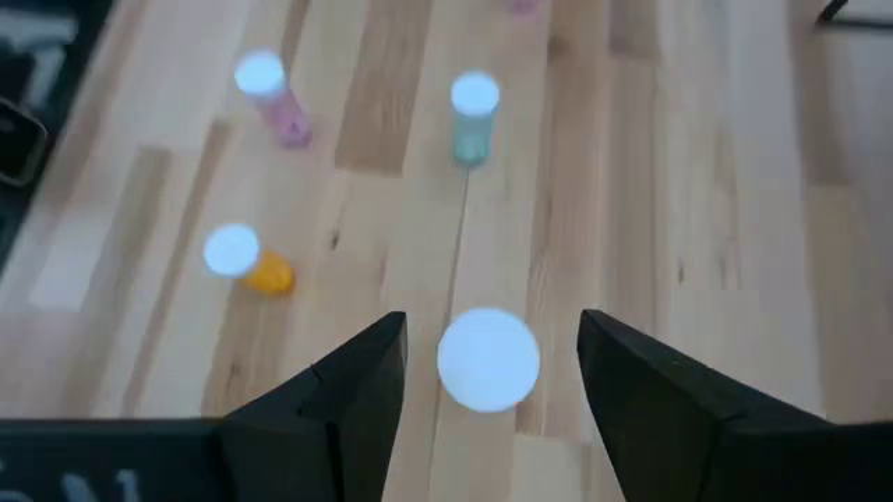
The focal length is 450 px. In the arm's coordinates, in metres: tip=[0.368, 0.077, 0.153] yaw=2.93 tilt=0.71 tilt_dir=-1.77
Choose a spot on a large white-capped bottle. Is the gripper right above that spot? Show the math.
Large white-capped bottle: pixel (487, 359)
Where the gripper would land: (479, 368)
Gap right in the image ≈ 0.003 m
Gap up in the image ≈ 0.005 m
Image right, in the arm's axes = (cos(yaw), sin(yaw)) = (cos(2.93), sin(2.93)) = (-0.978, 0.210)
Image up, in the arm's axes = (-sin(yaw), cos(yaw)) = (-0.210, -0.978)
Move = gap right · image right + gap up · image up = 0.003 · (-0.978, 0.210) + 0.005 · (-0.210, -0.978) = (-0.004, -0.004) m
Target = tip + move = (0.368, 0.077) + (-0.004, -0.004) = (0.364, 0.073) m
Distance to move = √((-0.004)² + (-0.004)²) = 0.006 m
Lined up (within 0.02 m)? 0.006 < 0.02, so yes
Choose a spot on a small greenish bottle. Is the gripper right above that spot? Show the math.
Small greenish bottle: pixel (475, 117)
Where the gripper would land: (479, 368)
Gap right in the image ≈ 0.000 m
Gap up in the image ≈ 0.131 m
Image right, in the arm's axes = (cos(yaw), sin(yaw)) = (cos(2.93), sin(2.93)) = (-0.978, 0.210)
Image up, in the arm's axes = (-sin(yaw), cos(yaw)) = (-0.210, -0.978)
Move = gap right · image right + gap up · image up = 0.000 · (-0.978, 0.210) + 0.131 · (-0.210, -0.978) = (-0.028, -0.128) m
Target = tip + move = (0.368, 0.077) + (-0.028, -0.128) = (0.340, -0.051) m
Distance to move = √((-0.028)² + (-0.128)²) = 0.131 m
Lined up (within 0.02 m)? 0.131 ≥ 0.02, so no
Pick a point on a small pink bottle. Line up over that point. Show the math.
Small pink bottle: pixel (272, 95)
Where the gripper would land: (479, 368)
Gap right in the image ≈ -0.111 m
Gap up in the image ≈ 0.144 m
Image right, in the arm's axes = (cos(yaw), sin(yaw)) = (cos(2.93), sin(2.93)) = (-0.978, 0.210)
Image up, in the arm's axes = (-sin(yaw), cos(yaw)) = (-0.210, -0.978)
Move = gap right · image right + gap up · image up = -0.111 · (-0.978, 0.210) + 0.144 · (-0.210, -0.978) = (0.078, -0.164) m
Target = tip + move = (0.368, 0.077) + (0.078, -0.164) = (0.446, -0.087) m
Distance to move = √(0.078² + (-0.164)²) = 0.182 m
Already lined up (within 0.02 m)? 0.182 ≥ 0.02, so no
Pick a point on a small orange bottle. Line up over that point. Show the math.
Small orange bottle: pixel (246, 261)
Where the gripper would land: (479, 368)
Gap right in the image ≈ -0.110 m
Gap up in the image ≈ 0.049 m
Image right, in the arm's axes = (cos(yaw), sin(yaw)) = (cos(2.93), sin(2.93)) = (-0.978, 0.210)
Image up, in the arm's axes = (-sin(yaw), cos(yaw)) = (-0.210, -0.978)
Move = gap right · image right + gap up · image up = -0.110 · (-0.978, 0.210) + 0.049 · (-0.210, -0.978) = (0.097, -0.071) m
Target = tip + move = (0.368, 0.077) + (0.097, -0.071) = (0.465, 0.006) m
Distance to move = √(0.097² + (-0.071)²) = 0.120 m
Already lined up (within 0.02 m)? 0.120 ≥ 0.02, so no
